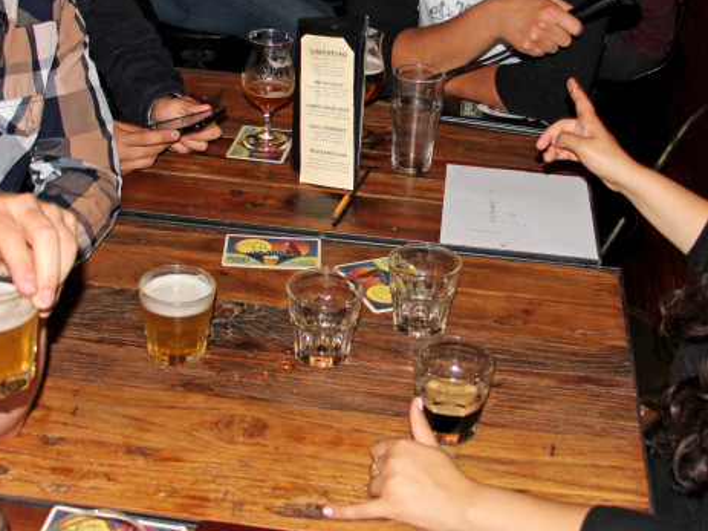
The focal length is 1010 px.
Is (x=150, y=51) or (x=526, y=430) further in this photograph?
(x=150, y=51)

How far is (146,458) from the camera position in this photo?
1331mm

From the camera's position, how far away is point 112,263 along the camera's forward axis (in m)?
1.72

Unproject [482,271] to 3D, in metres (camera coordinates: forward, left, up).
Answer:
(1.74, -0.22, -0.01)

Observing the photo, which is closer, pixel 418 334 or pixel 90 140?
pixel 418 334

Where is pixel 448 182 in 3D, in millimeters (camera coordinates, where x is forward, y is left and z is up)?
(2004, -191, 166)

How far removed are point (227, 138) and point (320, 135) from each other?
13.1 inches

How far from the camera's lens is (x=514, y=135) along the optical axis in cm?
224

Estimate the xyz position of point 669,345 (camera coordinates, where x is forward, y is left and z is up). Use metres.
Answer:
(2.29, -0.72, -0.18)

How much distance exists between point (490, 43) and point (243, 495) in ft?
4.77

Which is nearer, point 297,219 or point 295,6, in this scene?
point 297,219

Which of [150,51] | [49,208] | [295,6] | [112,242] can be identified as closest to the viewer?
[49,208]

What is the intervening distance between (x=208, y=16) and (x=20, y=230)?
8.96 ft

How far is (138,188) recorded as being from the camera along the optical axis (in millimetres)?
1967

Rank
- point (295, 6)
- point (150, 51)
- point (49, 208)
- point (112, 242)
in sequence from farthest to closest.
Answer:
point (295, 6), point (150, 51), point (112, 242), point (49, 208)

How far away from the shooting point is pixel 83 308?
1.61 m

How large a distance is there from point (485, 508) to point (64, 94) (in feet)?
3.88

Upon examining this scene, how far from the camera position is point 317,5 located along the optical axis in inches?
156

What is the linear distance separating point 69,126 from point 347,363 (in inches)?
30.8

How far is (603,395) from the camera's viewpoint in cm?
147

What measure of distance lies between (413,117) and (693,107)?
3283 millimetres

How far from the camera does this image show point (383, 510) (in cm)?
124

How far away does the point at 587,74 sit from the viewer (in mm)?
2542
